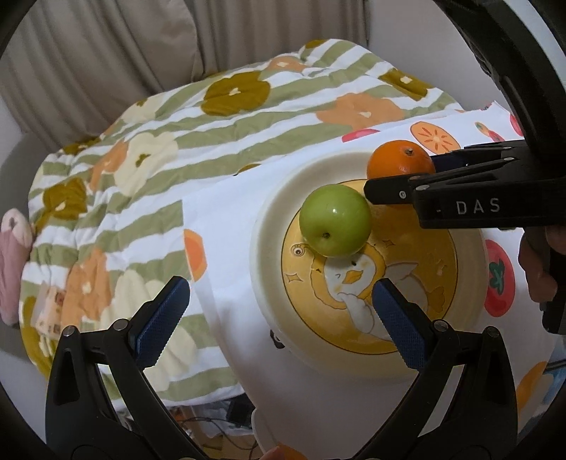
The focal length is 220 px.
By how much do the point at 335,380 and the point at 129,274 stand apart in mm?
475

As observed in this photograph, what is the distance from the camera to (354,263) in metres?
0.166

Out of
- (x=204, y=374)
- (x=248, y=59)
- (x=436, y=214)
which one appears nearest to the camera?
(x=436, y=214)

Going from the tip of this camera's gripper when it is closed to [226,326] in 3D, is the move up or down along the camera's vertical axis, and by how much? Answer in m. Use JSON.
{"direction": "down", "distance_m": 0.051}

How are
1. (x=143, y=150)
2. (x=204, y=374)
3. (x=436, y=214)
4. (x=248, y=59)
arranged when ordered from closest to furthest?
1. (x=436, y=214)
2. (x=204, y=374)
3. (x=143, y=150)
4. (x=248, y=59)

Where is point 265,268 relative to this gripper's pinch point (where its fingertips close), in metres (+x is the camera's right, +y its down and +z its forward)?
(-0.011, 0.002, 0.022)

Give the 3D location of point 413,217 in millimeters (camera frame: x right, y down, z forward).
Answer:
(123, 0, 177)

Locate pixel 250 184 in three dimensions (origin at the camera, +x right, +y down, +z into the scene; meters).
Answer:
(-0.035, -0.037, 0.244)

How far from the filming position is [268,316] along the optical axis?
126mm

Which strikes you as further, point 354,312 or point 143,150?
point 143,150

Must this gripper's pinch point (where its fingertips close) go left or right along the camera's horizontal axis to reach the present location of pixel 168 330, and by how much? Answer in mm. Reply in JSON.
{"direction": "left", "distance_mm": 52}

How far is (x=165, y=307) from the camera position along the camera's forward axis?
80 millimetres

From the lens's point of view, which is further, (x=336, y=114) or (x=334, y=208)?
(x=336, y=114)

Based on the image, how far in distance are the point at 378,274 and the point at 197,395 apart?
459 mm

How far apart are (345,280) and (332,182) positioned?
9.5cm

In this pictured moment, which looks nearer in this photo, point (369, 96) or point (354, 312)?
point (354, 312)

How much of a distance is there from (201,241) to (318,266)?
0.113 metres

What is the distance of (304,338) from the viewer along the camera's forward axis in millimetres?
122

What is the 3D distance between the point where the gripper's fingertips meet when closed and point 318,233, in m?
0.036

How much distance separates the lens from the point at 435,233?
166mm

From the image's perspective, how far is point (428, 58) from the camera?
678 mm

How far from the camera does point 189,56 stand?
0.702 meters

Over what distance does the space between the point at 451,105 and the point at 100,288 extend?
118.9 centimetres

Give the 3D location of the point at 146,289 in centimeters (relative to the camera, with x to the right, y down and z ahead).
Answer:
(-28.5, 15.4, 38.0)

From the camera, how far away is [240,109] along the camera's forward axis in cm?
65.9

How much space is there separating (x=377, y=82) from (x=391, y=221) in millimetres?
706

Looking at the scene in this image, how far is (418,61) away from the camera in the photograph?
0.749m
